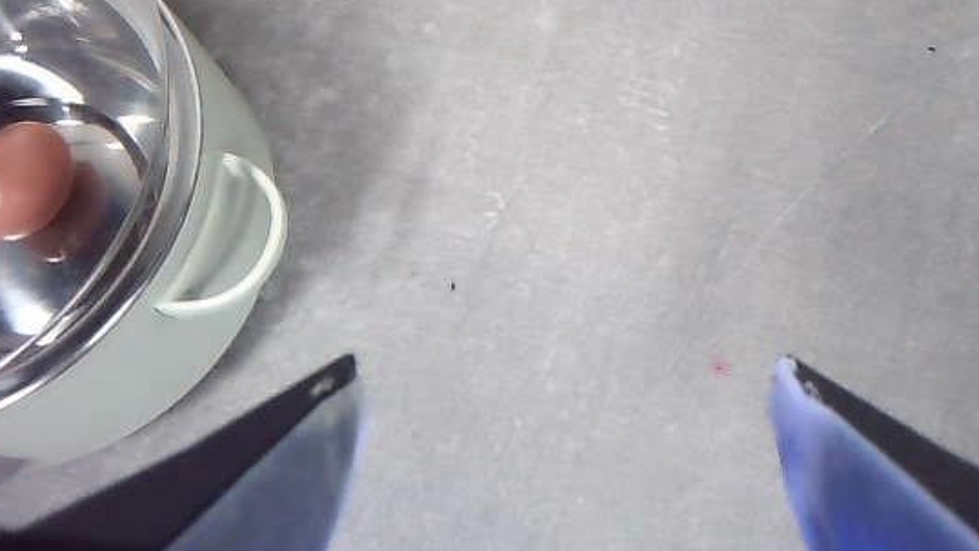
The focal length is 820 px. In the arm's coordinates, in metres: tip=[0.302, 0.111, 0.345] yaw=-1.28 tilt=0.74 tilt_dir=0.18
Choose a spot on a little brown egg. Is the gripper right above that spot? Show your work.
Little brown egg: pixel (20, 180)
Where the gripper would land: (502, 485)
Offset right in the picture: about -0.230 m
Offset up in the picture: about 0.127 m
Picture right, in the arm's axes = (cos(yaw), sin(yaw)) = (cos(-1.28), sin(-1.28)) = (0.287, -0.958)
Picture up, in the arm's axes = (-sin(yaw), cos(yaw)) = (0.958, 0.287)
Move = offset right * picture right + offset up * picture up = -0.230 * (0.287, -0.958) + 0.127 * (0.958, 0.287) = (0.056, 0.257) m
Goal = tip + move = (0.302, 0.111) + (0.056, 0.257) = (0.358, 0.368) m
Distance to move = sqrt(0.056^2 + 0.257^2) = 0.263 m
Lined up (within 0.02 m)? 0.263 >= 0.02, so no
